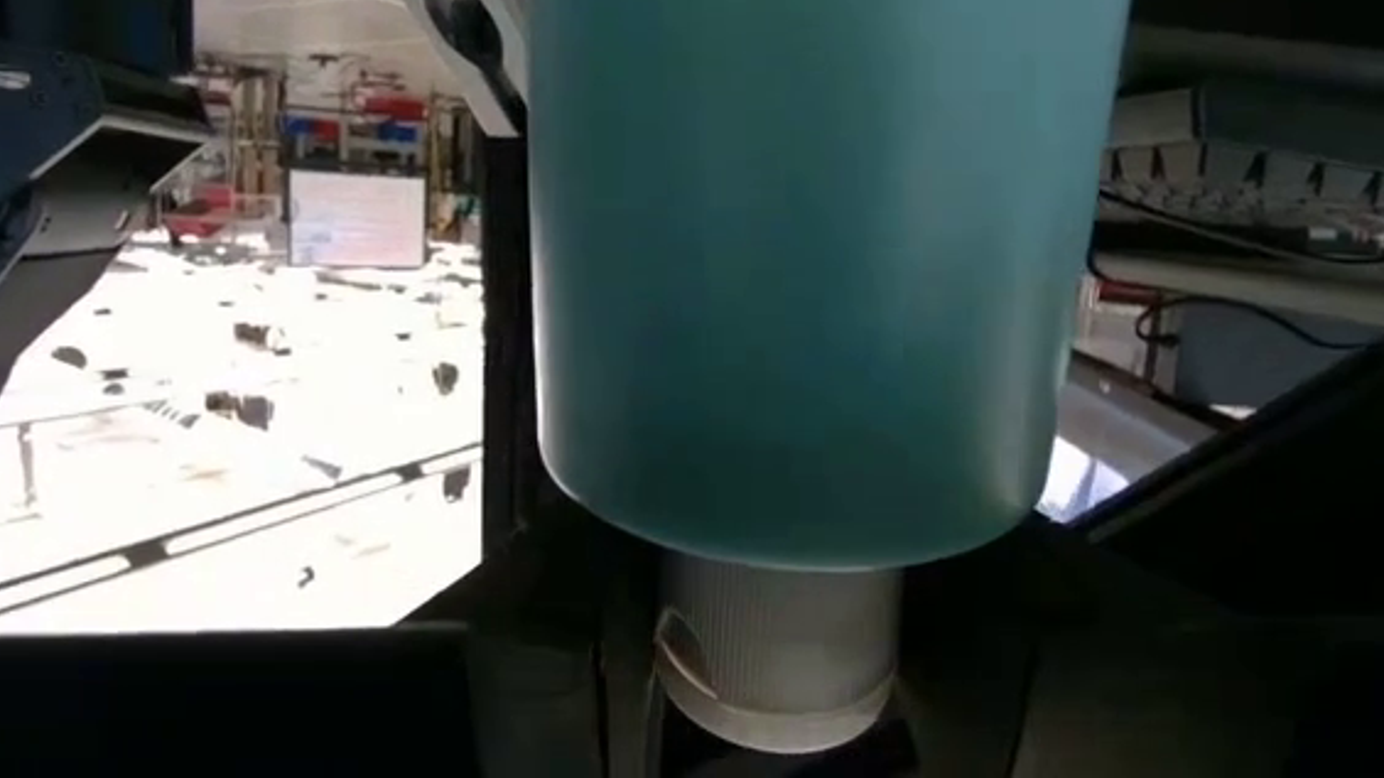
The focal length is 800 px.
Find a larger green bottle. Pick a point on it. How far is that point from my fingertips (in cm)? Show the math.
Where the fingertips would meet: at (780, 467), depth: about 10.9 cm
Larger green bottle: at (823, 57), depth: about 6.0 cm
Ahead = object depth - fingertip depth = 6.0 - 10.9 = -4.9 cm
Right of the fingertips: about -0.1 cm
Down from the fingertips: about -3.9 cm
Straight-line distance = sqrt(ahead^2 + right^2 + down^2) = sqrt((-4.9)^2 + (-0.1)^2 + (-3.9)^2) = 6.3 cm
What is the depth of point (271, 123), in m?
4.839
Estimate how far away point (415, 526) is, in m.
3.542
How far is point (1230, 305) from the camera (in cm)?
52.9
